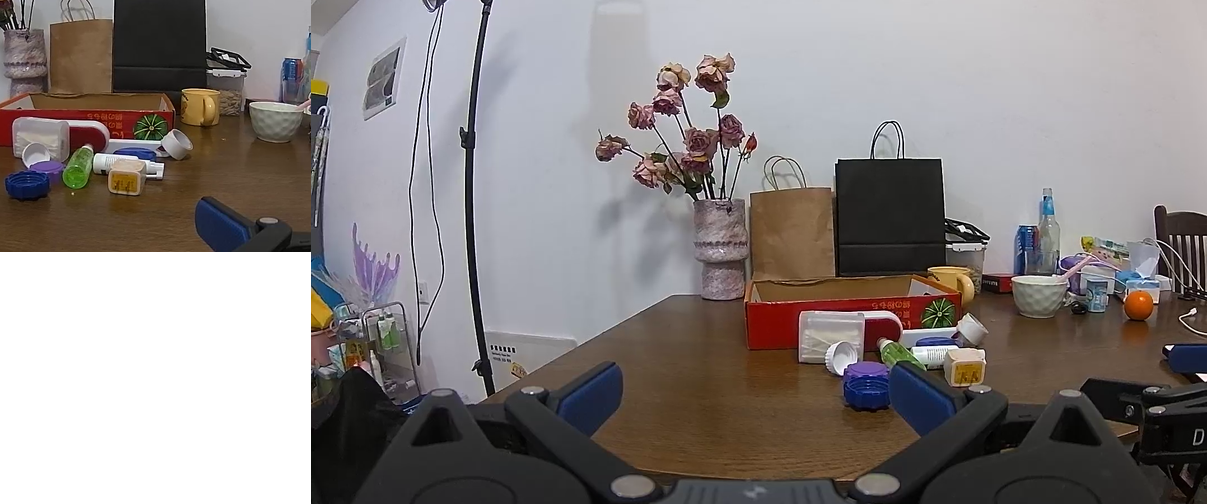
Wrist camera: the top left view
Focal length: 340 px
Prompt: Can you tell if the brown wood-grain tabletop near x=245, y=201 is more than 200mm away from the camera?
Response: Yes

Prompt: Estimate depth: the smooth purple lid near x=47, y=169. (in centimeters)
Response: 43.5

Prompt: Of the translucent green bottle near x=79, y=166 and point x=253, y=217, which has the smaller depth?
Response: point x=253, y=217

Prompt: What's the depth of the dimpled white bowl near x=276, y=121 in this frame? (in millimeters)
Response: 638

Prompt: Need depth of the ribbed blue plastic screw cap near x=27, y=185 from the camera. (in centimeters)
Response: 37.4

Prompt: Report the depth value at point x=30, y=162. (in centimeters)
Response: 46.6

